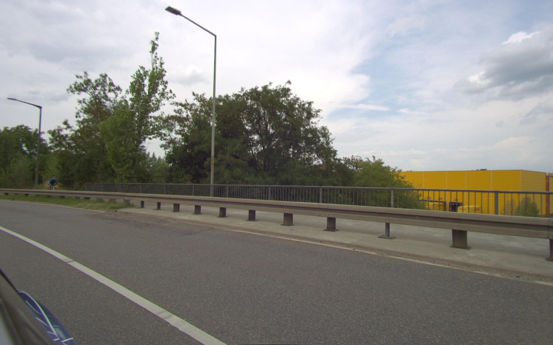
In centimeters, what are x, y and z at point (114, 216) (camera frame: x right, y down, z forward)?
(-576, 159, 1052)

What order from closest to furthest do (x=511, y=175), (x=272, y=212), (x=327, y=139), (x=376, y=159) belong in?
(x=272, y=212) → (x=327, y=139) → (x=376, y=159) → (x=511, y=175)

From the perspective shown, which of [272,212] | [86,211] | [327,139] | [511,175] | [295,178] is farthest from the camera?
[511,175]

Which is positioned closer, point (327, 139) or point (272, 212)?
point (272, 212)

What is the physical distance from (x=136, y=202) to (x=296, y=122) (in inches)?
387

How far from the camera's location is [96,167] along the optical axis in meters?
24.0

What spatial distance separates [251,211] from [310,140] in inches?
391

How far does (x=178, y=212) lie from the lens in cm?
1010

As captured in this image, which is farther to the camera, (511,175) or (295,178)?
(511,175)

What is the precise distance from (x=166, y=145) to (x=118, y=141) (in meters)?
5.42

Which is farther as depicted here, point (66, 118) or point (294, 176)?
point (66, 118)

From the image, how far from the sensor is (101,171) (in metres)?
23.3

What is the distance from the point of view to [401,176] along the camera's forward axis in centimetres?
3273

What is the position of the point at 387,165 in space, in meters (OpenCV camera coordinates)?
(13.85, -0.73, 34.43)

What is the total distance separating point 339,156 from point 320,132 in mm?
2840

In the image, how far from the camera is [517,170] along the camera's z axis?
7337cm

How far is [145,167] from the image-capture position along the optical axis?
1115 inches

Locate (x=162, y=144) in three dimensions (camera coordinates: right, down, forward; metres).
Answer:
(-9.45, -2.27, 24.74)

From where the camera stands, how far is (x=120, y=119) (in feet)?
60.8

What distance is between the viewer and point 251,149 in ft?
64.0

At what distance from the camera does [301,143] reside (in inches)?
678

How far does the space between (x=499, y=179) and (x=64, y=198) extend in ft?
309

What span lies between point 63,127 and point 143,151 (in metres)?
7.47
